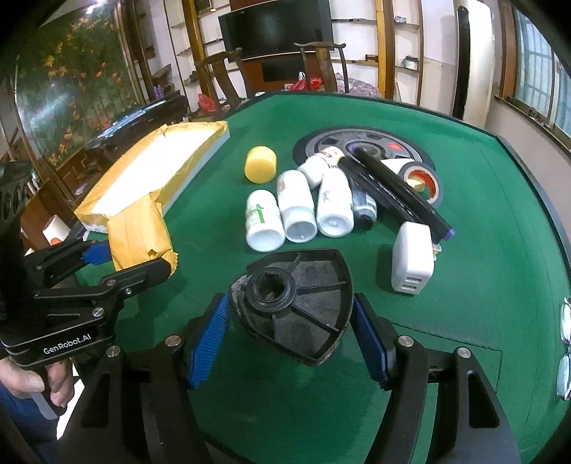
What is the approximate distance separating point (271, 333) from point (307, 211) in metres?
0.121

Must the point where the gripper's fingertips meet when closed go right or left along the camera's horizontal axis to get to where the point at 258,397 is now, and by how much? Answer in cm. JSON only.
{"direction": "left", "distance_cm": 2.0}

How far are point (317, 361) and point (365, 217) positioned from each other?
0.145m

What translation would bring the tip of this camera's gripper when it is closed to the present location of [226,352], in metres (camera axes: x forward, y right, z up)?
(0.019, -0.047, -0.049)

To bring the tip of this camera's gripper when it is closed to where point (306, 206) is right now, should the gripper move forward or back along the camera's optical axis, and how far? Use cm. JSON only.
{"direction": "forward", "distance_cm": 6.9}

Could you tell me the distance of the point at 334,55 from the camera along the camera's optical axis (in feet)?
4.832

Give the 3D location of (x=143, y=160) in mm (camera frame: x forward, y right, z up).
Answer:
(380, -312, 177)

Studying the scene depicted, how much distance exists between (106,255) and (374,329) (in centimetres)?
20.6

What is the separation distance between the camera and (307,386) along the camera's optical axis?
127mm

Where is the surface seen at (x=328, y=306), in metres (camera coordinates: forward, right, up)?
(0.108, 0.022, -0.033)

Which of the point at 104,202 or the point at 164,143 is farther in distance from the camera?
the point at 164,143

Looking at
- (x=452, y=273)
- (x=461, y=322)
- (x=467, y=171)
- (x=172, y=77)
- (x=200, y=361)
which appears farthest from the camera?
(x=172, y=77)

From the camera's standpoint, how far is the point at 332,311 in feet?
0.347

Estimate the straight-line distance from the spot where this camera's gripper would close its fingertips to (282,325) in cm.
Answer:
2.6

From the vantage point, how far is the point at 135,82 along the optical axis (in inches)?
75.28

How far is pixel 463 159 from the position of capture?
298 mm

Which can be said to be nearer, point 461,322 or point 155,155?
point 461,322

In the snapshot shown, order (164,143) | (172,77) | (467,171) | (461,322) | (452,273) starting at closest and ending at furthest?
(461,322) → (452,273) → (467,171) → (164,143) → (172,77)

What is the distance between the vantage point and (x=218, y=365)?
0.466 ft

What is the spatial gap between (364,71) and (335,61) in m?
0.298

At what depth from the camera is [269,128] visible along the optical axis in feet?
1.404

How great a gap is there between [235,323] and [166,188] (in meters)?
0.205

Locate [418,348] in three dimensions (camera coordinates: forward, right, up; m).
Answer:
(0.065, 0.050, -0.041)

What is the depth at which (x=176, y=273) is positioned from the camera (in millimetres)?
203

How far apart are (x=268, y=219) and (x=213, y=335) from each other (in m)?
0.116

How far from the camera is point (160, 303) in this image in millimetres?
181

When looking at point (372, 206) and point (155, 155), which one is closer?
point (372, 206)
